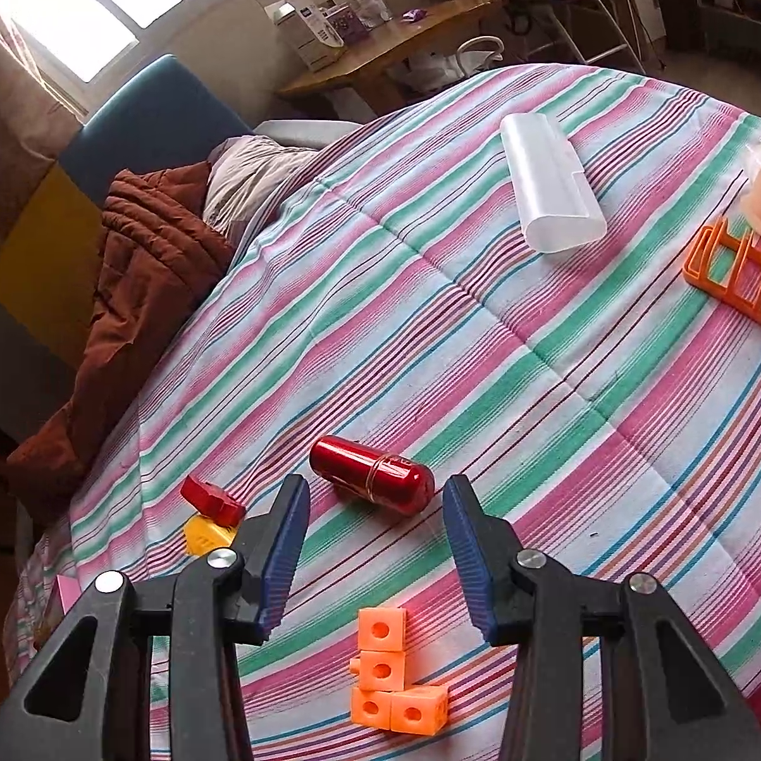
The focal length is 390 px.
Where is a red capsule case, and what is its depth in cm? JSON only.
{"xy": [372, 474], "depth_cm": 18.1}
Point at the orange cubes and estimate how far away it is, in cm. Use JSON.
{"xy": [394, 679], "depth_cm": 13.1}
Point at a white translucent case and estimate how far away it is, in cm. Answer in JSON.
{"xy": [552, 183], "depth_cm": 20.6}
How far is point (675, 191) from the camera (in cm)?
18.3
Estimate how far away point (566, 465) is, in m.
0.159
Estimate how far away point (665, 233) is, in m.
0.177
